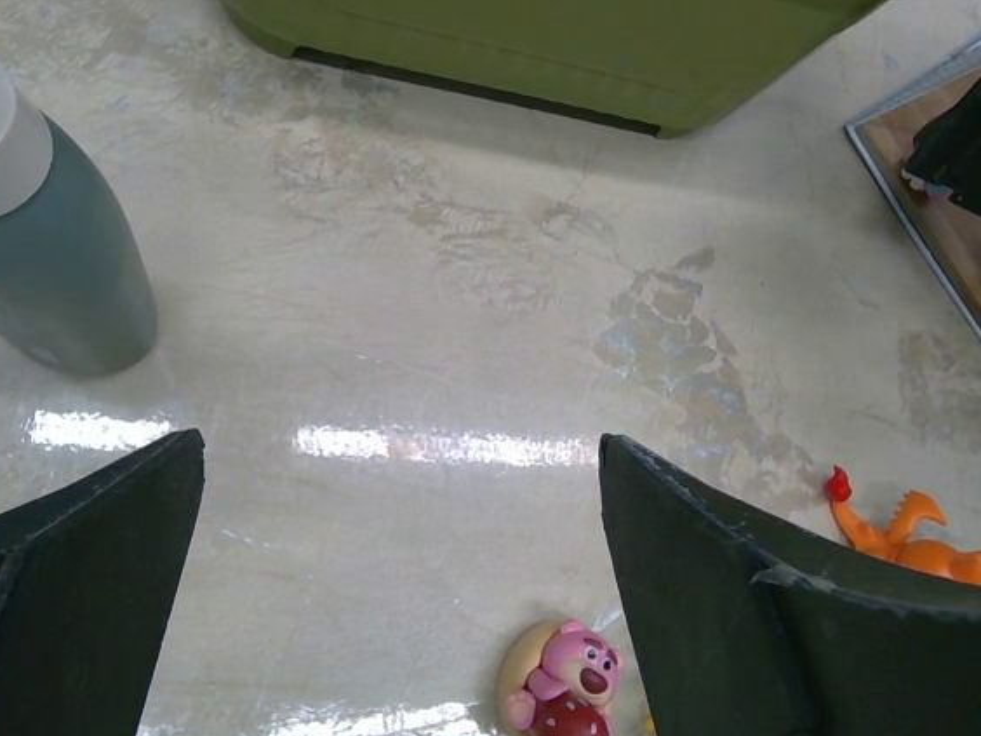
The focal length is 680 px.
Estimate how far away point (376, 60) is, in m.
0.381
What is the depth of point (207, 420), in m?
0.323
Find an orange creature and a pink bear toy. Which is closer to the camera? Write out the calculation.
Orange creature: pixel (933, 557), depth ≈ 35.6 cm
Pink bear toy: pixel (581, 667), depth ≈ 30.1 cm
Compare the depths: 30.1 < 35.6
Closer to the camera: pink bear toy
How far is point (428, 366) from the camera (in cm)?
36.1
